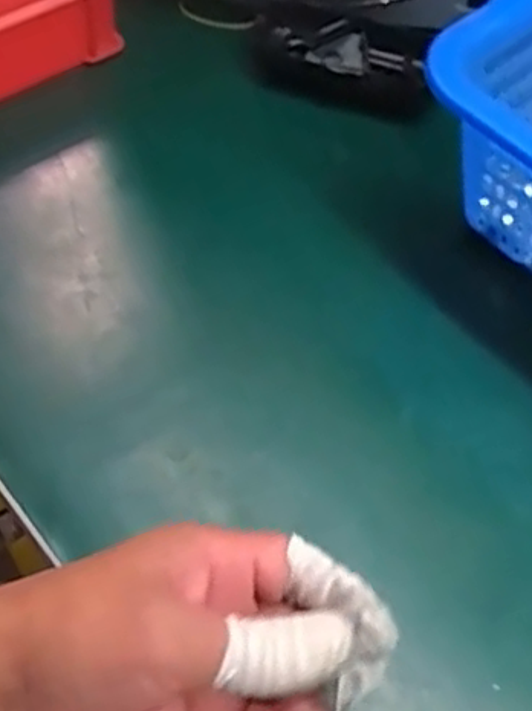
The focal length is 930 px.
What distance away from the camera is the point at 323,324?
468 mm

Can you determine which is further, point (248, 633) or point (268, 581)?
point (268, 581)

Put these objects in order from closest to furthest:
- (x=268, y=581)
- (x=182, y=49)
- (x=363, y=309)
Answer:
(x=268, y=581), (x=363, y=309), (x=182, y=49)

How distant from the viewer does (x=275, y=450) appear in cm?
44.1

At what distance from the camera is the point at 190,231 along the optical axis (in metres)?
0.49

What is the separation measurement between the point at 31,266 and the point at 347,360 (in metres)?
0.17

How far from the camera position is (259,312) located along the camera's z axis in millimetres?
466

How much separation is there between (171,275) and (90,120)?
13.4 cm

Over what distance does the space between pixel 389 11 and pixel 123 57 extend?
0.535 feet

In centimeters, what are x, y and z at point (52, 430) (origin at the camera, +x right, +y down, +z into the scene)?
(-10.1, 3.5, 43.6)

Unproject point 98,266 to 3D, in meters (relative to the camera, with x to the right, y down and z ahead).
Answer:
(-0.085, -0.045, 0.471)

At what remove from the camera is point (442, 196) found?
1.661ft

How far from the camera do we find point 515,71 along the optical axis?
0.46 meters

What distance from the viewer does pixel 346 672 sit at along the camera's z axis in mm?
306

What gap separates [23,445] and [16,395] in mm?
27

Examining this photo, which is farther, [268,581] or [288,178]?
[288,178]

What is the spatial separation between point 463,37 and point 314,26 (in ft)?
0.52

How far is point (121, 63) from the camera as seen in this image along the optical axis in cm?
56.6

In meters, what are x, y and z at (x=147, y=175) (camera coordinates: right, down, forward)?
(-0.065, -0.099, 0.510)

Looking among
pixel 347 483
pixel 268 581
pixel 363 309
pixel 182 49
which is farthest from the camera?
pixel 182 49

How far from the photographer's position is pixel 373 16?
1.833 feet

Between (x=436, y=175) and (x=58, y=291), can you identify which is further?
(x=436, y=175)

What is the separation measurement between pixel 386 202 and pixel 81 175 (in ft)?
0.55
